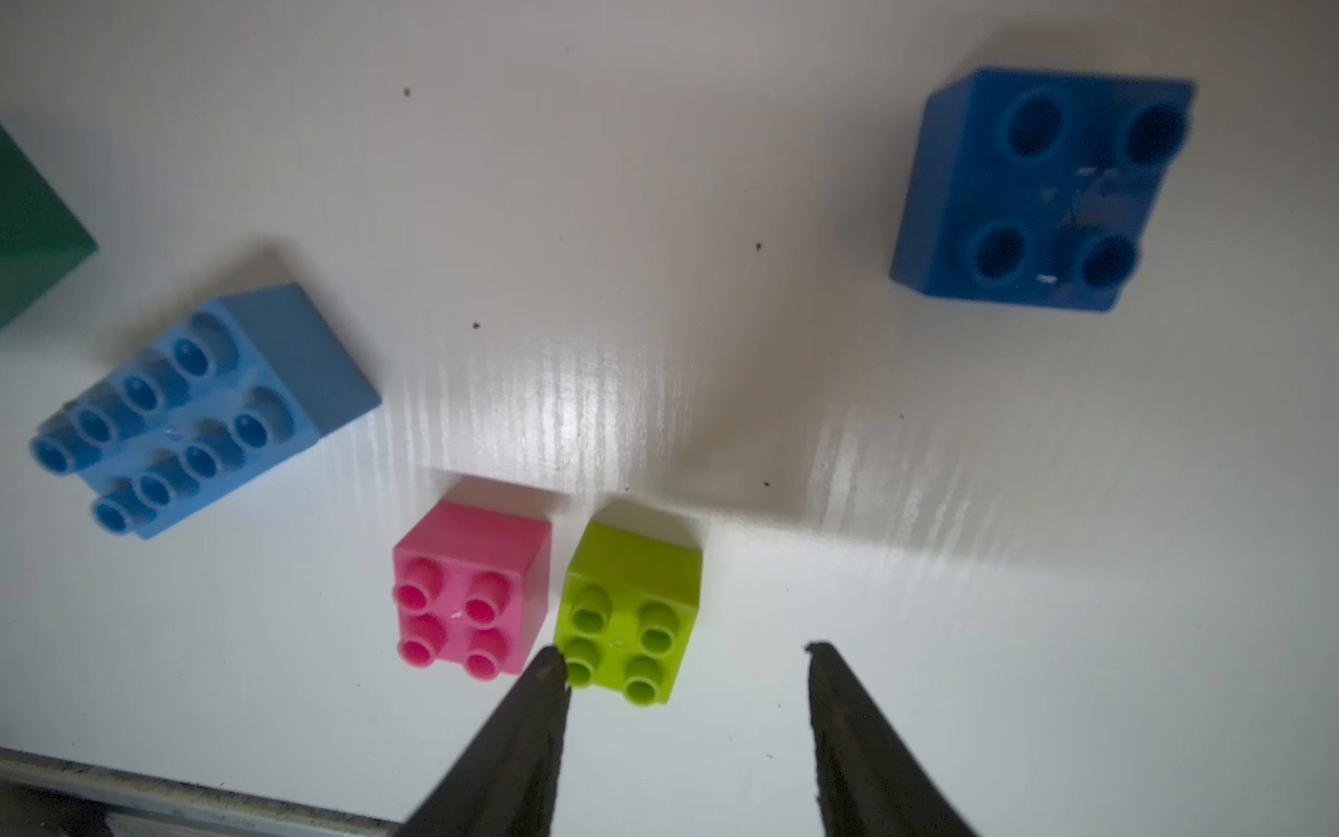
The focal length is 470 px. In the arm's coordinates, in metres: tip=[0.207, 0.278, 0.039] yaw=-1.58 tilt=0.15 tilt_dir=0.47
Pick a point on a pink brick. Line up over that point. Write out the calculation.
Pink brick: at (471, 586)
Spot straight below the gripper: (684, 616)
Offset right in the picture ≈ -0.052 m
Offset up in the picture ≈ 0.004 m
Picture right, in the arm's axes = (cos(yaw), sin(yaw)) = (cos(-1.58), sin(-1.58)) = (-0.009, -1.000)
Picture up, in the arm's axes = (-sin(yaw), cos(yaw)) = (1.000, -0.009)
Move = offset right × picture right + offset up × picture up = -0.052 × (-0.009, -1.000) + 0.004 × (1.000, -0.009) = (0.004, 0.052) m
Goal = tip + move = (0.207, 0.278) + (0.004, 0.052) = (0.211, 0.330) m
Length of the move = √(0.004² + 0.052²) = 0.052 m
Lined up before moving (within 0.02 m)? 0.052 ≥ 0.02, so no
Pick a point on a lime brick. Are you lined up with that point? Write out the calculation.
Lime brick: at (630, 616)
Spot straight below the gripper: (684, 616)
Offset right in the picture ≈ -0.013 m
Offset up in the picture ≈ -0.001 m
Picture right, in the arm's axes = (cos(yaw), sin(yaw)) = (cos(-1.58), sin(-1.58)) = (-0.009, -1.000)
Picture up, in the arm's axes = (-sin(yaw), cos(yaw)) = (1.000, -0.009)
Move = offset right × picture right + offset up × picture up = -0.013 × (-0.009, -1.000) + (-0.001) × (1.000, -0.009) = (-0.001, 0.013) m
Goal = tip + move = (0.207, 0.278) + (-0.001, 0.013) = (0.206, 0.291) m
Length of the move = √((-0.001)² + 0.013²) = 0.013 m
Lined up (within 0.02 m)? 0.013 < 0.02, so yes
